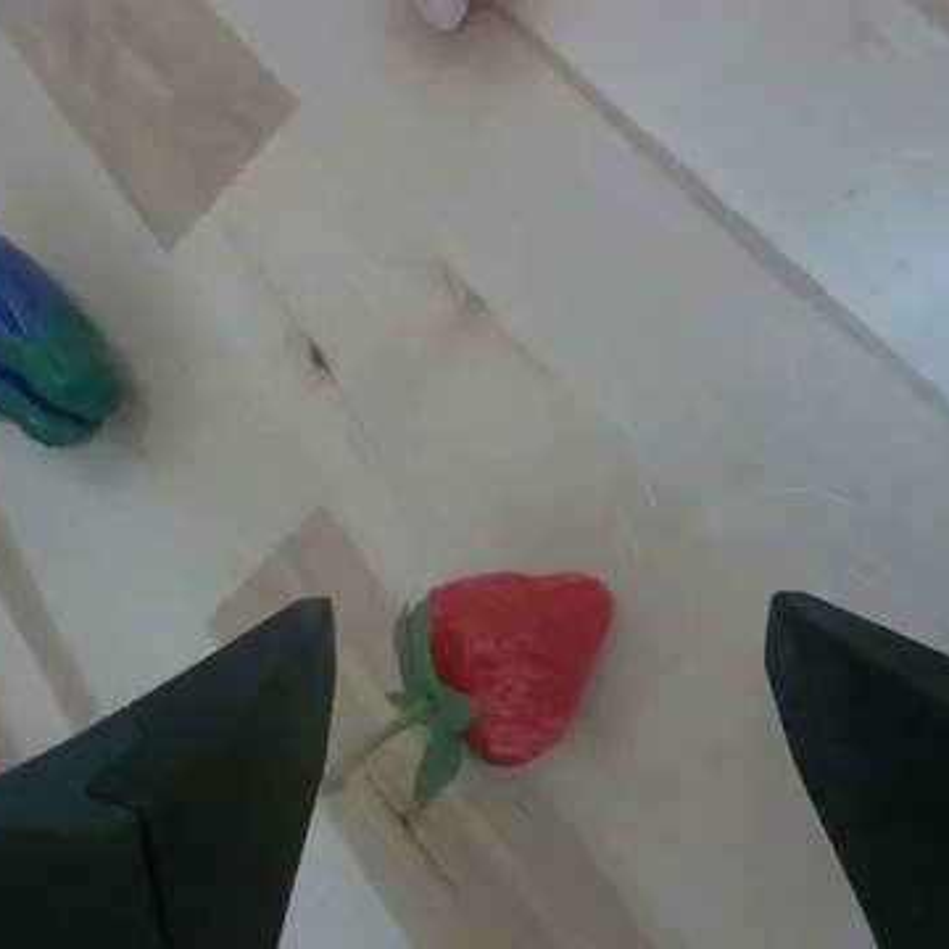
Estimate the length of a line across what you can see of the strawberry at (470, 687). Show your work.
Real size ≈ 2.9 cm
Edge pixels: (399, 655), (565, 730)
Apparent size = sqrt((565 - 399)^2 + (730 - 655)^2) = 182 px
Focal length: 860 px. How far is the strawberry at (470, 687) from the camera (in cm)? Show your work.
Depth = focal length * real size / apparent size = 860 * 2.9 / 182 = 13.7 cm
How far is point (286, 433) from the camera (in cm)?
18.1
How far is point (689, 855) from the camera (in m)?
0.142
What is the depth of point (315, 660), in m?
0.094
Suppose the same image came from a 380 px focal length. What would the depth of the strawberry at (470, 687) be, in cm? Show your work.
Depth = focal length * real size / apparent size = 380 * 2.9 / 182 = 6.1 cm
